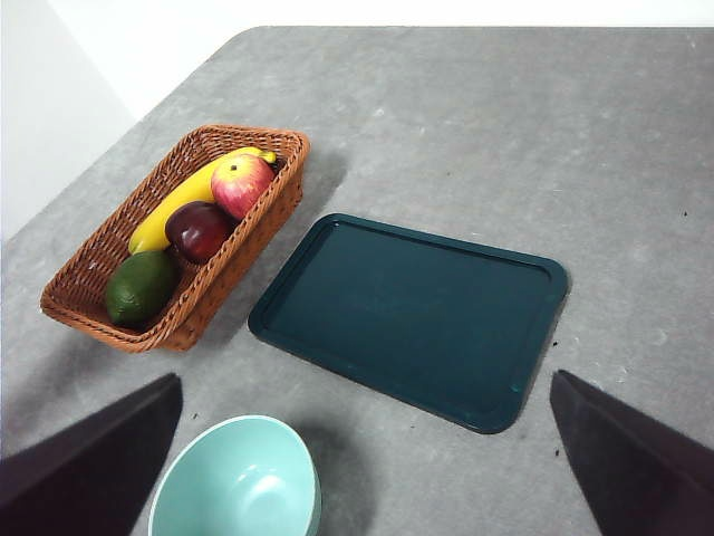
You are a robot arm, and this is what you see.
<question>If this photo were mirrored left to right, would the red-orange apple end up on the left half?
1) yes
2) no</question>
<answer>2</answer>
<question>Is the red-orange apple neither right of the centre nor in the exact middle of the photo?
1) no
2) yes</question>
<answer>2</answer>
<question>Would pushing the avocado toward the gripper mean moving it leftward in the camera's view?
1) yes
2) no</question>
<answer>2</answer>
